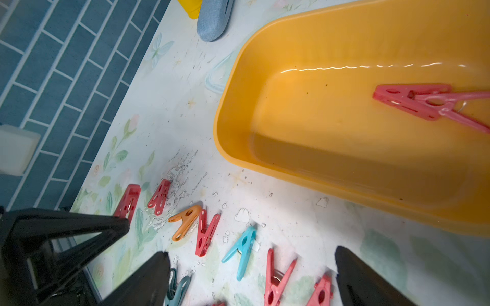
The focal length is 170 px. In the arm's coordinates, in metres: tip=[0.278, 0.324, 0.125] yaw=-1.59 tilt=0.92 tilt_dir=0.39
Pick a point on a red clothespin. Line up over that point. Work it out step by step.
Red clothespin: at (274, 284)
Where the gripper would land: (296, 242)
Error right in the image ≈ -0.024 m
Error up in the image ≈ -0.038 m
Image right, in the arm's axes = (cos(yaw), sin(yaw)) = (cos(-1.59), sin(-1.59)) = (-0.019, -1.000)
Image up, in the arm's axes = (-sin(yaw), cos(yaw)) = (1.000, -0.019)
Move = error right × image right + error up × image up = -0.024 × (-0.019, -1.000) + (-0.038) × (1.000, -0.019) = (-0.038, 0.025) m
Goal = tip + move = (0.278, 0.324) + (-0.038, 0.025) = (0.240, 0.349) m
Distance to move = √((-0.038)² + 0.025²) = 0.045 m
Lined up before the move (within 0.02 m)? 0.045 ≥ 0.02, so no
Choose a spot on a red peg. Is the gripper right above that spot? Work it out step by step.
Red peg: at (159, 198)
Where the gripper would land: (296, 242)
Error right in the image ≈ -0.224 m
Error up in the image ≈ 0.056 m
Image right, in the arm's axes = (cos(yaw), sin(yaw)) = (cos(-1.59), sin(-1.59)) = (-0.019, -1.000)
Image up, in the arm's axes = (-sin(yaw), cos(yaw)) = (1.000, -0.019)
Move = error right × image right + error up × image up = -0.224 × (-0.019, -1.000) + 0.056 × (1.000, -0.019) = (0.060, 0.223) m
Goal = tip + move = (0.278, 0.324) + (0.060, 0.223) = (0.338, 0.547) m
Distance to move = √(0.060² + 0.223²) = 0.231 m
Lined up (within 0.02 m)? 0.231 ≥ 0.02, so no
